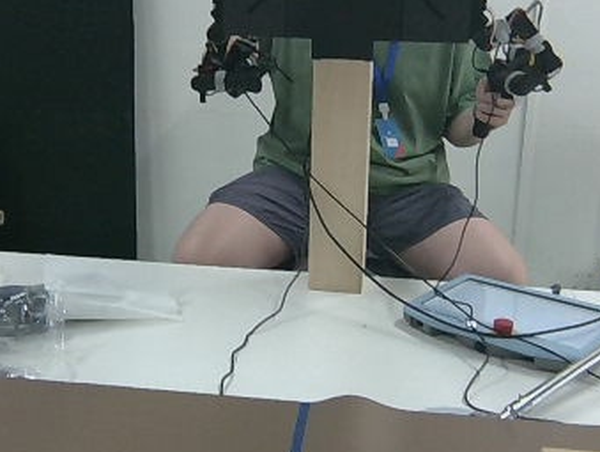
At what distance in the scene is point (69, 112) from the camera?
2564 millimetres

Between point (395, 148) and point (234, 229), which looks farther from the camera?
point (395, 148)

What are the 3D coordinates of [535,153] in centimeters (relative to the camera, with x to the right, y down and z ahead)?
(73.8, -22.8, 259.9)

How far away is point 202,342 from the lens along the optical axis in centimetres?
120.0

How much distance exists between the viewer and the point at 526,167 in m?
2.61

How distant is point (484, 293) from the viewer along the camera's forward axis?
52.31 inches

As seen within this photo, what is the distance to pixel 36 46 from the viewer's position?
252.3 centimetres

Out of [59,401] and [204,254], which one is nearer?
[59,401]

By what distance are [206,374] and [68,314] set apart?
0.25 metres

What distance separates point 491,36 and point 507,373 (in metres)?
0.54

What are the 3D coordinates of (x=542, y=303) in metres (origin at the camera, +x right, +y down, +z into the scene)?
(0.378, 0.121, 1.295)

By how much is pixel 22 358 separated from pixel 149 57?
166.4cm

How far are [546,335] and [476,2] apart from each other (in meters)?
0.52

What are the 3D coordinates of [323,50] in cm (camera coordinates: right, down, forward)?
(3.7, -28.2, 132.1)

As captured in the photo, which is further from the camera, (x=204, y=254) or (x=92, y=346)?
(x=204, y=254)

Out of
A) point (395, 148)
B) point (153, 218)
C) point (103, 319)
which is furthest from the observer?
point (153, 218)

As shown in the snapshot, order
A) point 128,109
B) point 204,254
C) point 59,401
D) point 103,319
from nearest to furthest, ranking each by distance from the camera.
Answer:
point 59,401, point 103,319, point 204,254, point 128,109

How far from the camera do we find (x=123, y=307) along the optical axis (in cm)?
125.1

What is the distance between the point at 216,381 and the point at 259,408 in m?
0.29

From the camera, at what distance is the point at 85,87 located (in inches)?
100.18

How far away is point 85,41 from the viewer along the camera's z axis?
8.251 feet

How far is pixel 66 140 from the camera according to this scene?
2584 mm

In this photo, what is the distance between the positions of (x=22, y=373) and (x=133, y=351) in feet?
0.53
